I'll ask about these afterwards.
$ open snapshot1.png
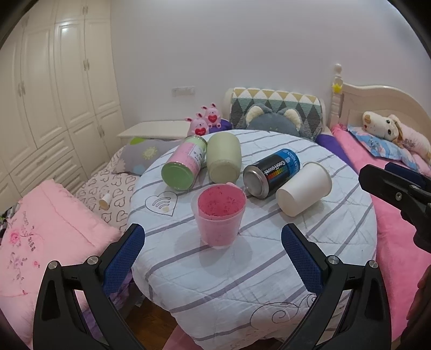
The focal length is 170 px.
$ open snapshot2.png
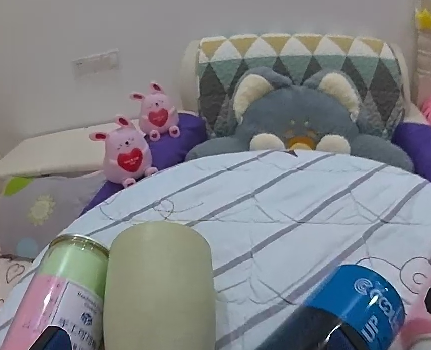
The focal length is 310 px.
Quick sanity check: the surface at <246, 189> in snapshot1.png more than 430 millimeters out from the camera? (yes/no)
No

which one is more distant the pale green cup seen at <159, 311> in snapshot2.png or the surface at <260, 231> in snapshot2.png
Farther: the surface at <260, 231> in snapshot2.png

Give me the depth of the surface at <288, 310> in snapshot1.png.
Approximately 131 millimeters.

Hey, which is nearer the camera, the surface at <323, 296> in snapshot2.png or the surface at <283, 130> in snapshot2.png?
The surface at <323, 296> in snapshot2.png, I think.

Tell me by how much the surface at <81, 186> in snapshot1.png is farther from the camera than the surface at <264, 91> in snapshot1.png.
It's 339 millimeters deeper.

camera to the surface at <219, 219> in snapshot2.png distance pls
Maybe 314 millimeters.

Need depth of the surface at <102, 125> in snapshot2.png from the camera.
Depth: 1388 millimeters.

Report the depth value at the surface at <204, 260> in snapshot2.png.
Depth: 202 millimeters.

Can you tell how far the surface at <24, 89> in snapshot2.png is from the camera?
It's 1381 millimeters away.

